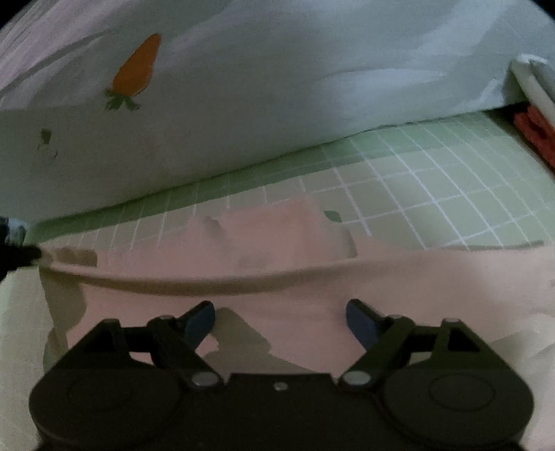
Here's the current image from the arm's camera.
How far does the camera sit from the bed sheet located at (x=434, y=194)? 21.2 centimeters
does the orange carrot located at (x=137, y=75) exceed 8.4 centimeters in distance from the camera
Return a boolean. true
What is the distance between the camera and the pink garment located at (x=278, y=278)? 15.4 centimeters
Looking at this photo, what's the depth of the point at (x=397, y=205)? 21.2 centimeters
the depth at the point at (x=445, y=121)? 29.2 centimeters
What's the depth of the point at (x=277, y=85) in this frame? 18.8 centimeters
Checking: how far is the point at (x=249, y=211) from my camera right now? 21.4 centimeters
